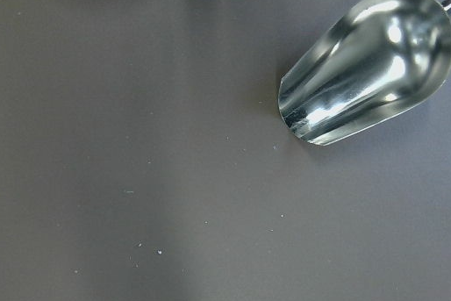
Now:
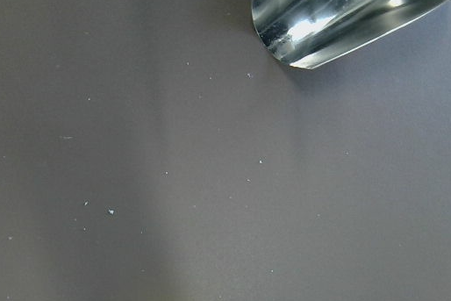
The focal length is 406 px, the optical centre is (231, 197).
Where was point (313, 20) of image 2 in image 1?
[326, 109]
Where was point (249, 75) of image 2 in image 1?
[275, 147]
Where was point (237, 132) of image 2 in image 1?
[264, 191]
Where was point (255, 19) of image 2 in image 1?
[281, 107]
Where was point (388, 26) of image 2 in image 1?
[384, 115]
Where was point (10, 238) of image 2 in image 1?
[75, 271]
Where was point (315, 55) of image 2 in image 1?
[327, 135]
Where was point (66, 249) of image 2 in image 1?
[120, 282]
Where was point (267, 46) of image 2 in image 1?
[289, 126]
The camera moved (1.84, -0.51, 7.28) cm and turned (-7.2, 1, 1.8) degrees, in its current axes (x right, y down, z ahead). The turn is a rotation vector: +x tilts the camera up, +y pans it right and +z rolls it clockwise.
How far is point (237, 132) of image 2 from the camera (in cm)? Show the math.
Match in image 1: (264, 191)
Lens distortion: small
Corrected for the turn = (264, 191) rotated by (7.2, -1, -1.8) degrees = (256, 139)
Parallax in x = 256 - 237 = 19 px
Pixels from centre = 256 - 231 = 25 px
Depth = (focal length × move right - pixels from centre × move ahead) / parallax = (406 × 1.84 - 25 × 7.28) / 19 = (747.04 - 182) / 19 = 565.04 / 19 = 29.7 cm
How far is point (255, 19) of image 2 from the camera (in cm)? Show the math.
Match in image 1: (281, 107)
Lens distortion: small
Corrected for the turn = (281, 107) rotated by (7.2, -1, -1.8) degrees = (272, 50)
Parallax in y = 50 - 19 = 31 px
Pixels from centre = 50 - 197 = -147 px
Depth = (focal length × move down - pixels from centre × move ahead) / parallax = (406 × (-0.51) - (-147) × 7.28) / 31 = (-207.06 - (-1070.16)) / 31 = 863.1 / 31 = 27.8 cm
